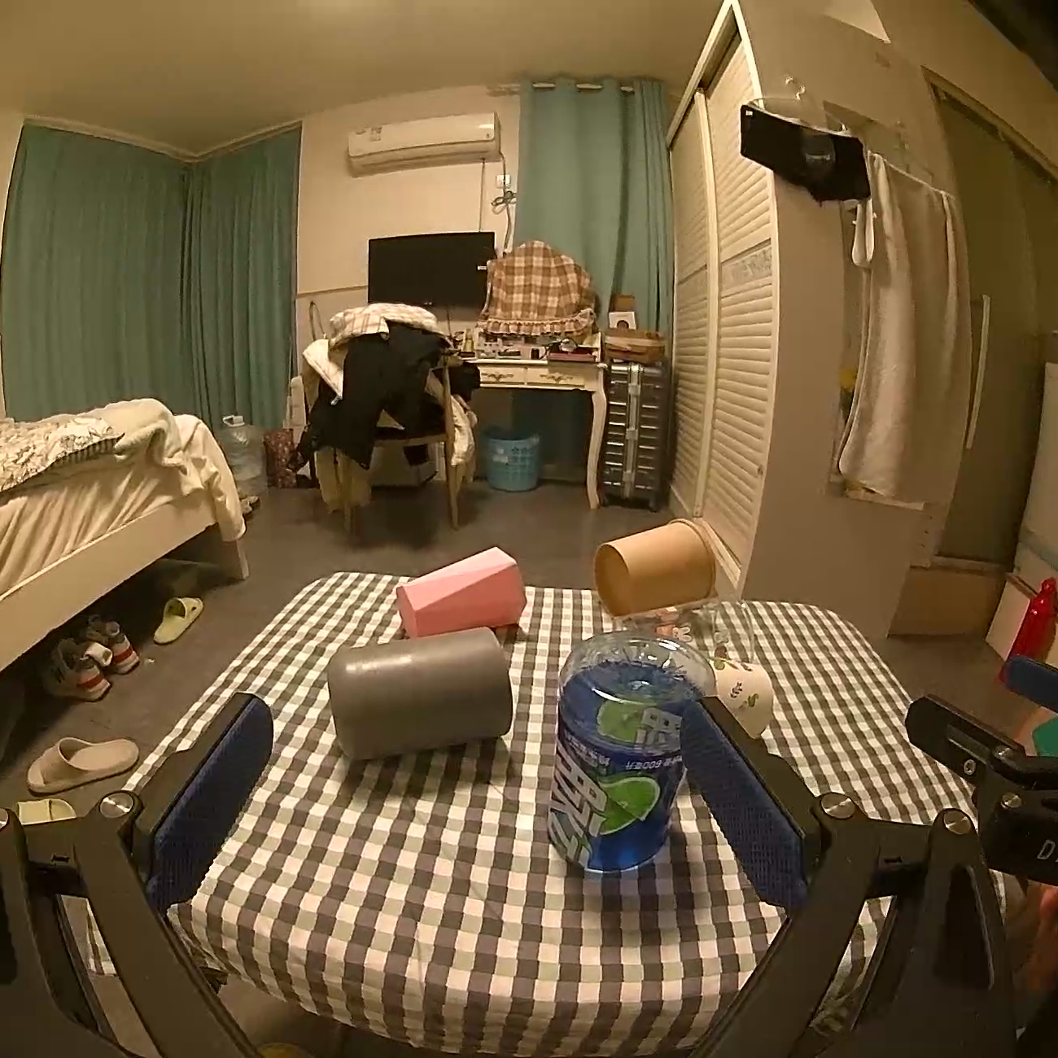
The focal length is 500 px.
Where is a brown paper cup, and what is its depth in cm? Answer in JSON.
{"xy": [656, 574], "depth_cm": 41.3}
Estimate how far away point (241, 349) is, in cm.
296.2
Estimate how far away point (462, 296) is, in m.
2.505
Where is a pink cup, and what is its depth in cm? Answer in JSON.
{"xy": [461, 598], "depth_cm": 40.3}
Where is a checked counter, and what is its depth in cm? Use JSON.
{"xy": [411, 896], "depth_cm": 19.9}
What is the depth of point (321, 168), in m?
2.358
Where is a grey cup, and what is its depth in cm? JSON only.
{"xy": [421, 692], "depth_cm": 26.8}
